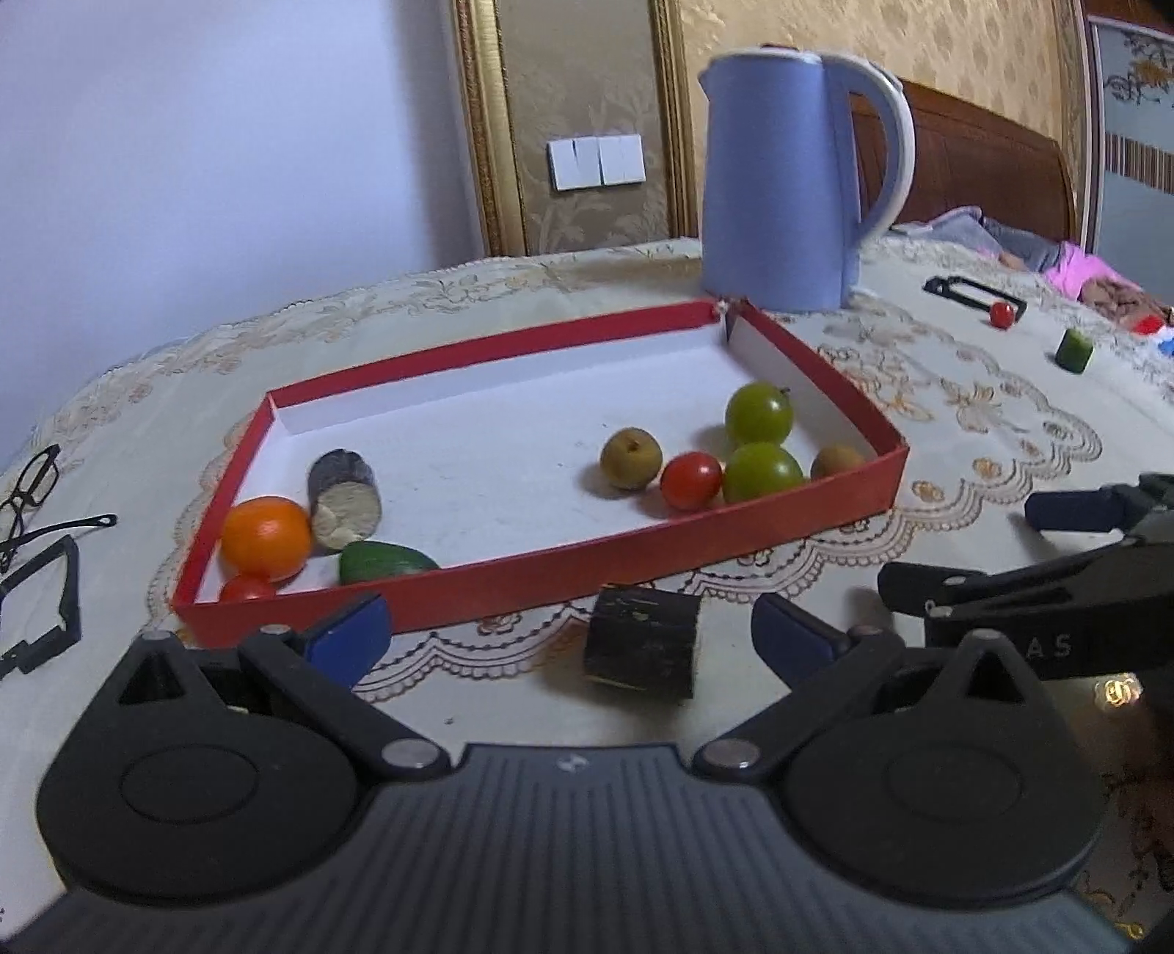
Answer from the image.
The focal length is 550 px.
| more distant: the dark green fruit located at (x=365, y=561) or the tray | The tray |
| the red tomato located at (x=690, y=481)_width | 1 inch |
